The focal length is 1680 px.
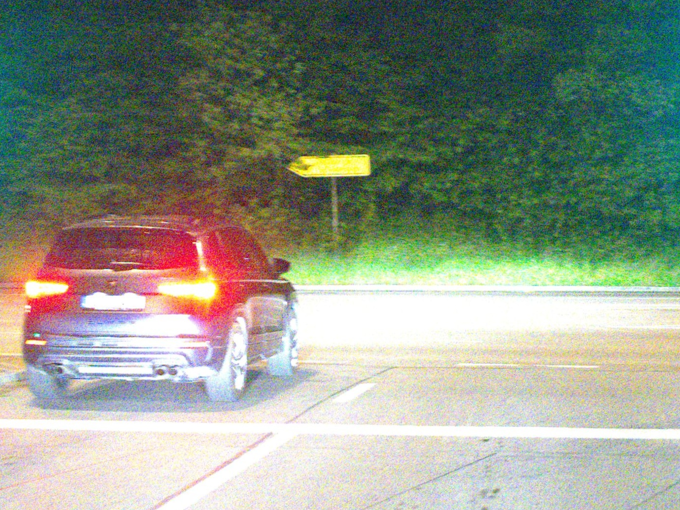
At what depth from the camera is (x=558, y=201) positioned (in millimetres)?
41184

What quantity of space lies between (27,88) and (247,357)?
31.7 metres

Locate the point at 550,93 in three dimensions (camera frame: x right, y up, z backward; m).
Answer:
(5.43, 4.12, -43.42)

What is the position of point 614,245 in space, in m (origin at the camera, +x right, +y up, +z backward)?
(6.58, 0.24, -40.38)

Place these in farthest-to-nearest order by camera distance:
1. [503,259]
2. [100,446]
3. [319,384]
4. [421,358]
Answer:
[503,259] > [421,358] > [319,384] > [100,446]

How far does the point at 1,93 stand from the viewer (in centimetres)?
4519

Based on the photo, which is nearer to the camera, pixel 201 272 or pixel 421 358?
pixel 201 272

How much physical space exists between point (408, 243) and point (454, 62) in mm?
5079

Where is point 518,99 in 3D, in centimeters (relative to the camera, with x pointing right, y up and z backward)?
(458, 397, -4321)

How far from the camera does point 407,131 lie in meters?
41.6

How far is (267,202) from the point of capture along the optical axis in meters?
42.6

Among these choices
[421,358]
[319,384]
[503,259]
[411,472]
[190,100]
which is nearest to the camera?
[411,472]

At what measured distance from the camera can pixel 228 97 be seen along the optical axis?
44097 millimetres

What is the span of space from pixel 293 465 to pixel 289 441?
3.87ft

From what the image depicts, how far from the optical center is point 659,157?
3944 centimetres

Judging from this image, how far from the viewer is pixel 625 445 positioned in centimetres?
1169

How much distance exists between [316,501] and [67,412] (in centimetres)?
471

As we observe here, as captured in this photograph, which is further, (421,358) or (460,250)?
(460,250)

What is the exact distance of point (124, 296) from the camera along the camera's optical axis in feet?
43.7

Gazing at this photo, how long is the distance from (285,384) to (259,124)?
26071 mm

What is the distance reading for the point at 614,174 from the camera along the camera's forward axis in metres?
40.0

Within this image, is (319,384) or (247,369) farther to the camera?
(319,384)

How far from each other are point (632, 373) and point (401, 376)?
7.90ft
